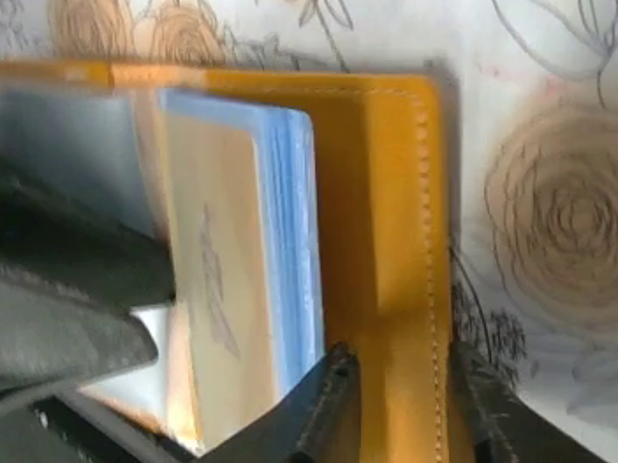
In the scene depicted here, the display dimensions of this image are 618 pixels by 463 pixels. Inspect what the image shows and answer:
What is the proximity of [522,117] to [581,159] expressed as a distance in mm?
13

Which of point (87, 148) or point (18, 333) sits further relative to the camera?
point (87, 148)

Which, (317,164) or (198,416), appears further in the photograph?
(198,416)

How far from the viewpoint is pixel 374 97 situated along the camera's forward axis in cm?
14.4

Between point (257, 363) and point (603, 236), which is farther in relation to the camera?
point (257, 363)

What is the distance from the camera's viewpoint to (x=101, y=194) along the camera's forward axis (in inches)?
8.37

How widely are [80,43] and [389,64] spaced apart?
0.351ft

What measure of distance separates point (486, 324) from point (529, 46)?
2.05 inches

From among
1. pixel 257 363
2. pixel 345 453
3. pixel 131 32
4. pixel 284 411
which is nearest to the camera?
pixel 284 411

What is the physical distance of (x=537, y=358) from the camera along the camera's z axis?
0.445 feet

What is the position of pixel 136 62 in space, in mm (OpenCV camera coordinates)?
(-43, -42, 201)

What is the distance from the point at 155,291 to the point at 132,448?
0.094 metres

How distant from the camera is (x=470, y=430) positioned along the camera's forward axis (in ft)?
0.355

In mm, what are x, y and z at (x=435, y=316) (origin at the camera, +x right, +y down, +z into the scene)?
(25, 17, 147)

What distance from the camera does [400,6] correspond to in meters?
0.140

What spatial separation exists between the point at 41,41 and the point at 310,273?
5.14 inches

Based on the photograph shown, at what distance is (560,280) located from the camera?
12.9 centimetres

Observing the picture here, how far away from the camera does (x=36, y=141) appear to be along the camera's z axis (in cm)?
23.0

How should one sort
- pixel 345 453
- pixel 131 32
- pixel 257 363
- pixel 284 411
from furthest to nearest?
pixel 131 32 > pixel 257 363 > pixel 345 453 > pixel 284 411

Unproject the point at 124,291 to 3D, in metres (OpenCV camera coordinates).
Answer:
(-0.046, 0.015, 0.201)

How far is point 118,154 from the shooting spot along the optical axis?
202 millimetres

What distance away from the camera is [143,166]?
0.642 ft

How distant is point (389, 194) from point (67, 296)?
2.95 inches
